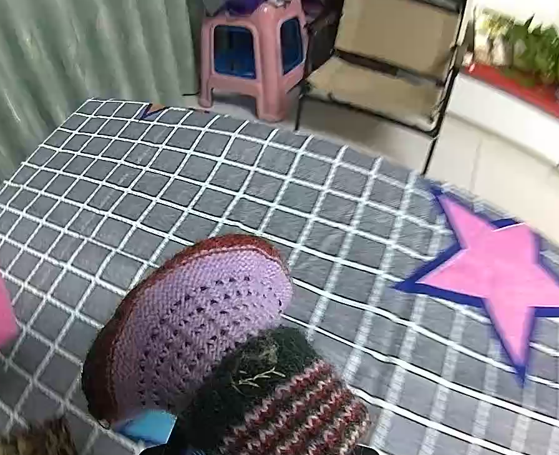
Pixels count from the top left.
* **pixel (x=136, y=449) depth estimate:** 25.2 cm.
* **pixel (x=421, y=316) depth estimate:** 32.6 cm.
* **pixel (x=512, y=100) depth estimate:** 126.0 cm.
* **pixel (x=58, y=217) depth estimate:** 41.1 cm.
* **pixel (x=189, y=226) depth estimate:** 39.5 cm.
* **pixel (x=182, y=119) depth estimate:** 50.4 cm.
